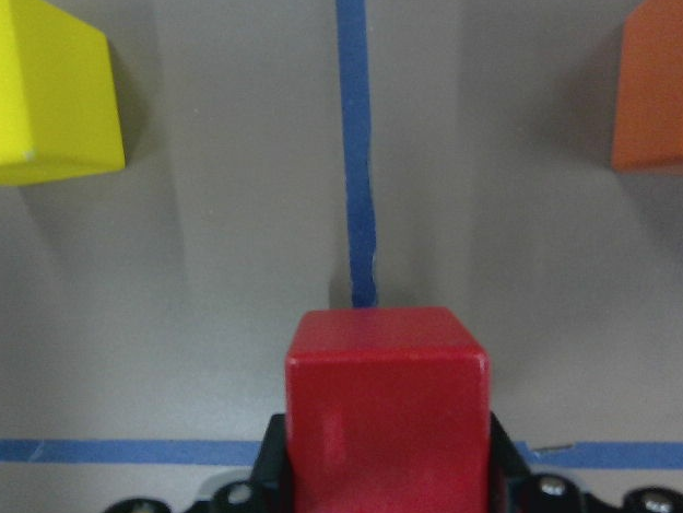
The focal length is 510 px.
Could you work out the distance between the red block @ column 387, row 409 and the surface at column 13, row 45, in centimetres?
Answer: About 14.0cm.
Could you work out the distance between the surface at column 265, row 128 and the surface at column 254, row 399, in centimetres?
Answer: About 10.0cm.
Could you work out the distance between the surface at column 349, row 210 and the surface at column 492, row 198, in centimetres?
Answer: About 4.9cm.
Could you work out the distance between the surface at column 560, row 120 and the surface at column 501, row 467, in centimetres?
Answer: About 11.0cm.
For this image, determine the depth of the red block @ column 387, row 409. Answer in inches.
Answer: About 5.0in.
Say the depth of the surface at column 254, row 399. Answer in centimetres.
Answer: About 19.2cm.
